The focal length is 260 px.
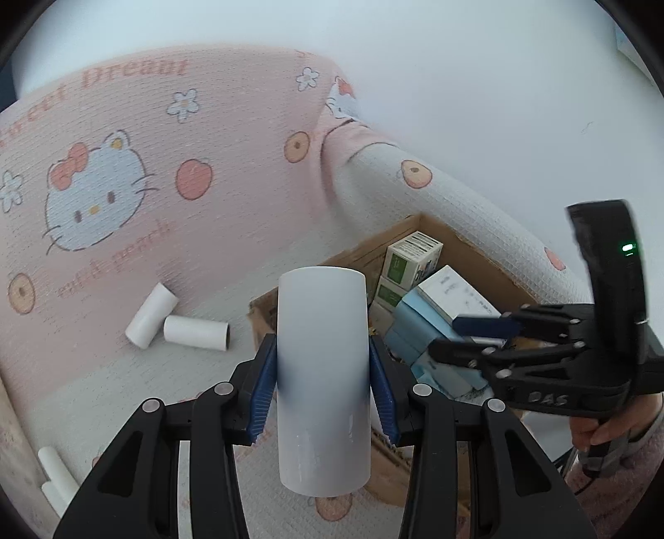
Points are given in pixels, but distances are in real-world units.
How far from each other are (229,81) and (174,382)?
1.555 ft

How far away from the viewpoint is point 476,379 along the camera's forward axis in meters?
0.246

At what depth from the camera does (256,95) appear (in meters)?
0.342

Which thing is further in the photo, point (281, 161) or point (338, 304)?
point (281, 161)

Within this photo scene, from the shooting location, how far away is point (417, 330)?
11.50 inches

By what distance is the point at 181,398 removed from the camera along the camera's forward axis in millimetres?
284

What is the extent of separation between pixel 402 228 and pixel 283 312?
0.270m

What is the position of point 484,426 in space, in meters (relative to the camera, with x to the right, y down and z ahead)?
(0.050, 0.049, 0.061)

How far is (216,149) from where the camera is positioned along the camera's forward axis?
0.342 metres

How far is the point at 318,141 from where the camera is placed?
450 millimetres

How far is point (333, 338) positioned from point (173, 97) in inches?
15.81

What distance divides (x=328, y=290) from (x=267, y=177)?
0.385 meters

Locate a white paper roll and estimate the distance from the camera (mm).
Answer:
(323,373), 98 mm

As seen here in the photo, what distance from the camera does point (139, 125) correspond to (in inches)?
9.32

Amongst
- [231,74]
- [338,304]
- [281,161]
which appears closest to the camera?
[338,304]

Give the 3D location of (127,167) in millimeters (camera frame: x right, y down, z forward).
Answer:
(-286, -155, 252)

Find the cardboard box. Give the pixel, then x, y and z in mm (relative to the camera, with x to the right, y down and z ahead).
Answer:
(477, 253), at (212, -34, 317)

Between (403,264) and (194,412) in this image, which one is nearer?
(194,412)

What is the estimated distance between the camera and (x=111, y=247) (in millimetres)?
270
